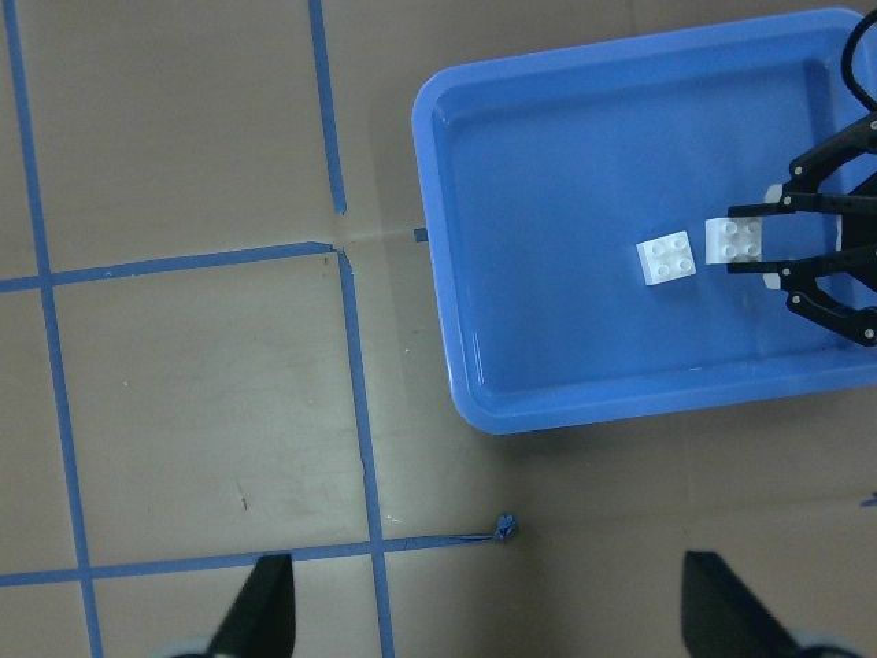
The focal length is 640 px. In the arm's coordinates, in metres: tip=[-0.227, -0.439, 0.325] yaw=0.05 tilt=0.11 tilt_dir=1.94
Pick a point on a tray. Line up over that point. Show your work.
Tray: at (548, 344)
Spot straight below the gripper: (477, 405)
Offset right in the picture ≈ 0.056 m
Offset up in the picture ≈ 0.043 m
Picture right, in the arm's axes = (cos(yaw), sin(yaw)) = (cos(0.05), sin(0.05)) = (0.999, 0.050)
Picture up, in the arm's axes = (-sin(yaw), cos(yaw)) = (-0.050, 0.999)
Move = offset right × picture right + offset up × picture up = 0.056 × (0.999, 0.050) + 0.043 × (-0.050, 0.999) = (0.054, 0.046) m
New position = tip + move = (-0.227, -0.439) + (0.054, 0.046) = (-0.173, -0.393) m
Length of the move = √(0.054² + 0.046²) = 0.071 m
Already lined up (within 0.02 m)? 0.071 ≥ 0.02, so no
